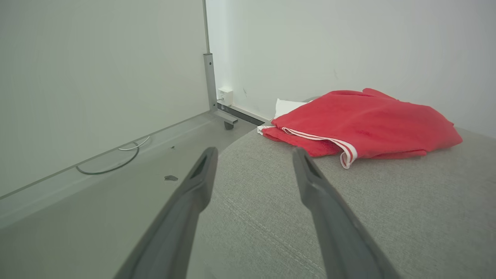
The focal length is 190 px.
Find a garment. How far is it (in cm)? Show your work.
Position in the image: (364, 124)
Endpoints: (273, 140), (442, 114)
Apparent size = sqrt((442 - 273)^2 + (140 - 114)^2) = 171 px
Real size: about 27.3 cm
Distance from the camera = focal length * real size / apparent size = 190 * 27.3 / 171 = 30.3 cm
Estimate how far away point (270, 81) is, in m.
0.907
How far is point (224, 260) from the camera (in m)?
0.210
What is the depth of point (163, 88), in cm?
81.5
